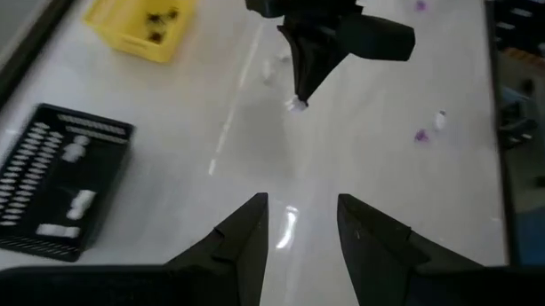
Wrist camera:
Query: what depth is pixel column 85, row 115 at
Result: 33.0 centimetres or so.
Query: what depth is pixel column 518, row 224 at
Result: 42.5 centimetres or so.
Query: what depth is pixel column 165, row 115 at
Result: 40.4 centimetres or so.
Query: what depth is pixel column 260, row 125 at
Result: 41.9 centimetres or so.
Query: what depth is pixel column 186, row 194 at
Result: 37.0 centimetres or so.
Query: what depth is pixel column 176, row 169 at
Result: 37.9 centimetres or so.
